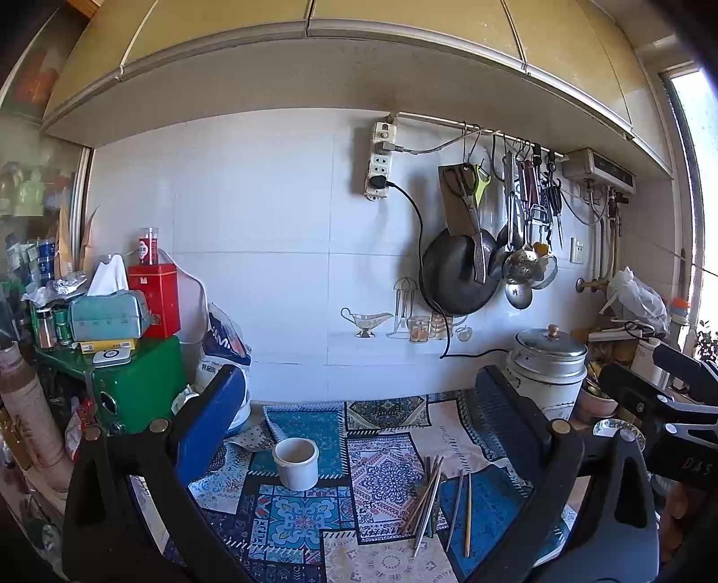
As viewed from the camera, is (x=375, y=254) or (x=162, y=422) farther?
(x=375, y=254)

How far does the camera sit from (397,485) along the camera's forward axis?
1.570ft

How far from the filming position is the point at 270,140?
60.8 cm

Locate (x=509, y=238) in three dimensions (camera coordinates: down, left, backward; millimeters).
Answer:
(-126, -377, -615)

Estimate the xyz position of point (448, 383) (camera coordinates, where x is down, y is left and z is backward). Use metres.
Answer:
(0.283, -0.264, -0.761)

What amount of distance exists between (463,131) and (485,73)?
0.253 metres

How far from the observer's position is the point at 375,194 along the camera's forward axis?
63.4cm

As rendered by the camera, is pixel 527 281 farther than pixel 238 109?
Yes

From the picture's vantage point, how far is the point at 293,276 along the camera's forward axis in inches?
26.42

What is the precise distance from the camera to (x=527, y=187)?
1.958 feet

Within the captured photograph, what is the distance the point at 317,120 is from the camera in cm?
61.0

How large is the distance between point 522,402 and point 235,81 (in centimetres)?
68.3

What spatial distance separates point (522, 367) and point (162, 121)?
1194 millimetres

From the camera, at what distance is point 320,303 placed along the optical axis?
0.688 meters

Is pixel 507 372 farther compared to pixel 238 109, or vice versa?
pixel 507 372

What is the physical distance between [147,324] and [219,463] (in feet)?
1.225

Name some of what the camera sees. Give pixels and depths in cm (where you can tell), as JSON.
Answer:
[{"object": "patterned mat", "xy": [386, 476], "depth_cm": 51.1}, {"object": "white cup", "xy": [296, 462]}, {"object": "green box", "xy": [144, 386], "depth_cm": 43.7}]

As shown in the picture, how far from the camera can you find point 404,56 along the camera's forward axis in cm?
36.2
